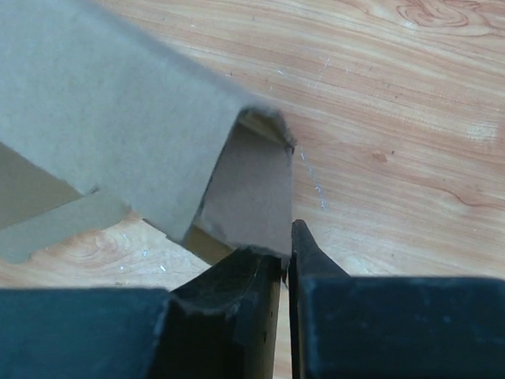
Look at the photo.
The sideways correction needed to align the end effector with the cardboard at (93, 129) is 3 cm left.
